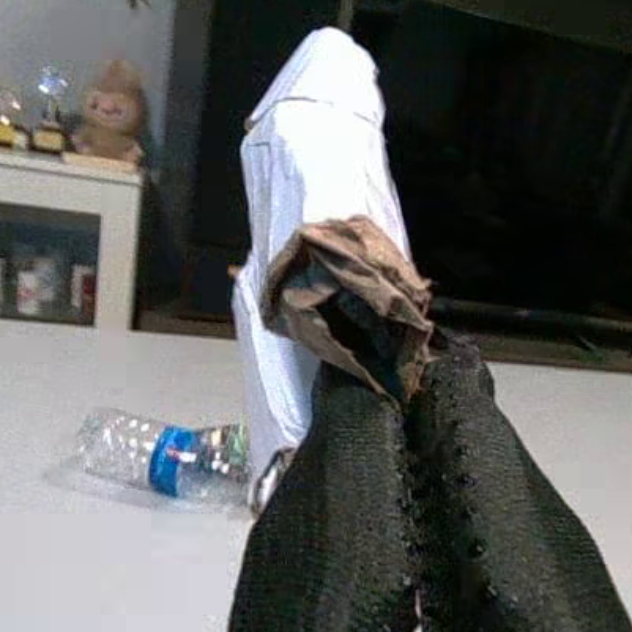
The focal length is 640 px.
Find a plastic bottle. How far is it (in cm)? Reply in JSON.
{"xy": [197, 464], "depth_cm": 41.8}
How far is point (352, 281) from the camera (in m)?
0.085
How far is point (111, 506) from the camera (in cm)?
41.7
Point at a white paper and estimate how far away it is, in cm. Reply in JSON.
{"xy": [312, 148], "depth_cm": 11.8}
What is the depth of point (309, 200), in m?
0.102
